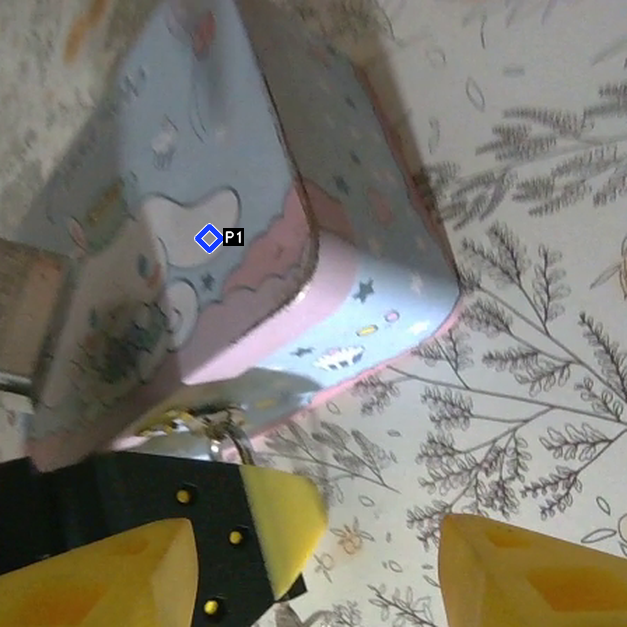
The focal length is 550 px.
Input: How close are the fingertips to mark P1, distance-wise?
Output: about 89 millimetres
